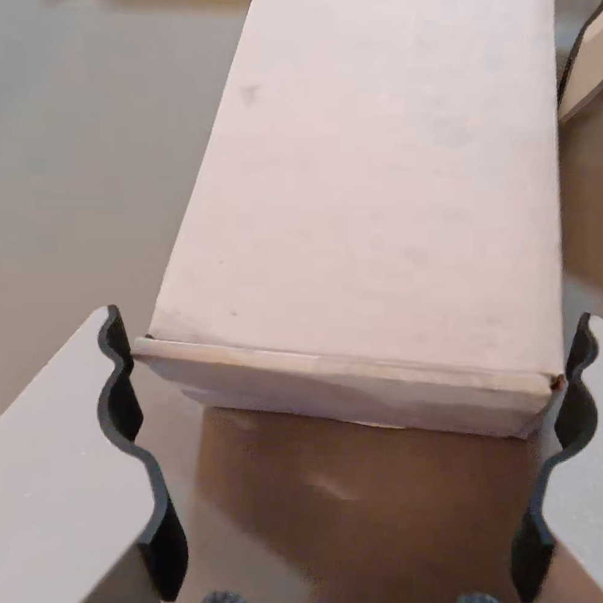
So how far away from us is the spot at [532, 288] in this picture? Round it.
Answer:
12 centimetres
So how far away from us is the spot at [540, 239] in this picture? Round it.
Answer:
12 centimetres
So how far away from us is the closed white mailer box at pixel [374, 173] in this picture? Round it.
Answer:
14 centimetres
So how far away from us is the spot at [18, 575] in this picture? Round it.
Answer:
7 centimetres
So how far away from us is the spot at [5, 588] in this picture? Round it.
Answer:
6 centimetres
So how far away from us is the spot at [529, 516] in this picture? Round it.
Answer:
7 centimetres
